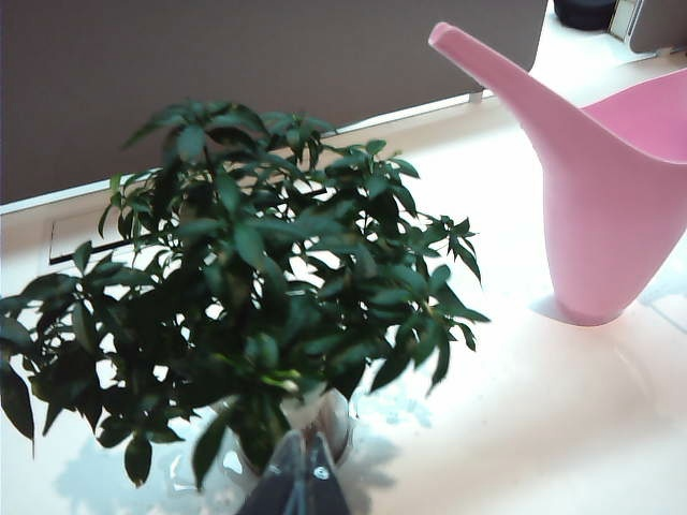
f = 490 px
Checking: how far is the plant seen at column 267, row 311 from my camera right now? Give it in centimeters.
About 18.6 cm.
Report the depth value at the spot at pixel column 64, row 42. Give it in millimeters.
About 578 mm.
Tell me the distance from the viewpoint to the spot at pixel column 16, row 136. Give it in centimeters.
About 63.4 cm.
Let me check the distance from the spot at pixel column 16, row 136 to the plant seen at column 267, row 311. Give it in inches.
About 24.8 in.
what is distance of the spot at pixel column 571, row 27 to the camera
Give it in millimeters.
About 1056 mm.
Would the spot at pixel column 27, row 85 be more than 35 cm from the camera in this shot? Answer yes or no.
Yes.
